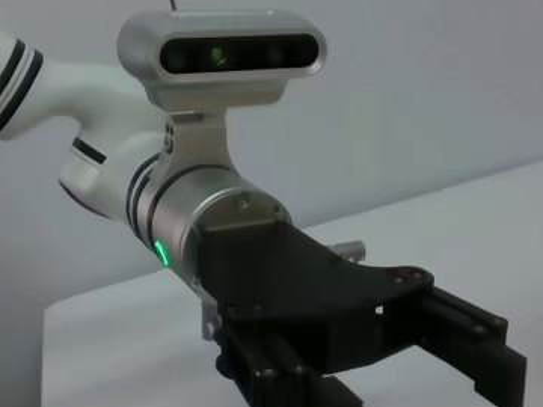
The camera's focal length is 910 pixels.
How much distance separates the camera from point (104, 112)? Around 545 mm
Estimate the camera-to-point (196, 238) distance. Around 421 mm
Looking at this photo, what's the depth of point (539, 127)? Around 957 mm
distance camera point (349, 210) Around 938 mm
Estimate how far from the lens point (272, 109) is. Around 898 mm
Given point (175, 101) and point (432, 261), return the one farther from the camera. Point (432, 261)
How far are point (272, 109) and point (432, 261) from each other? Around 248 mm
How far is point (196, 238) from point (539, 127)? Around 628 mm
